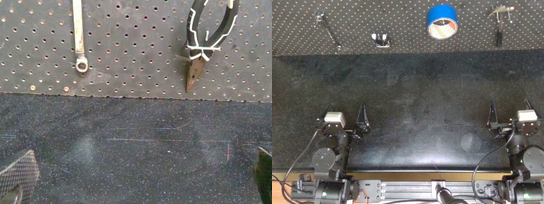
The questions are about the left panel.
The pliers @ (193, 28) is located 22.3 cm from the end effector's fingertips.
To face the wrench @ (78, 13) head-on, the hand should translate 10.1 cm left and 1.8 cm up.
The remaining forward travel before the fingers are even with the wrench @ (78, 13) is 24.0 cm.
